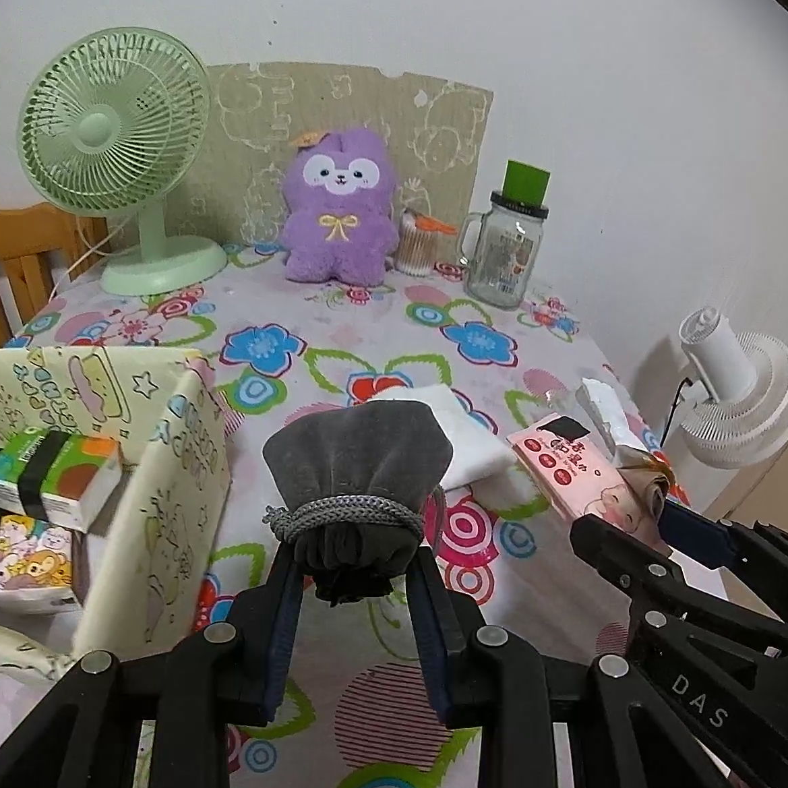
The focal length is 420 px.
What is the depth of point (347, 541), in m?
0.10
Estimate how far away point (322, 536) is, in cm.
10.7
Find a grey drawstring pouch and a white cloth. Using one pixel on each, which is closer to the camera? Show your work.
Grey drawstring pouch: pixel (355, 475), depth ≈ 11.4 cm
White cloth: pixel (479, 453), depth ≈ 26.3 cm
Compare the depths: 11.4 < 26.3
Closer to the camera: grey drawstring pouch
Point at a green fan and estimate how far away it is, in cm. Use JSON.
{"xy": [145, 134], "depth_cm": 26.6}
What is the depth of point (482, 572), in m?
0.22
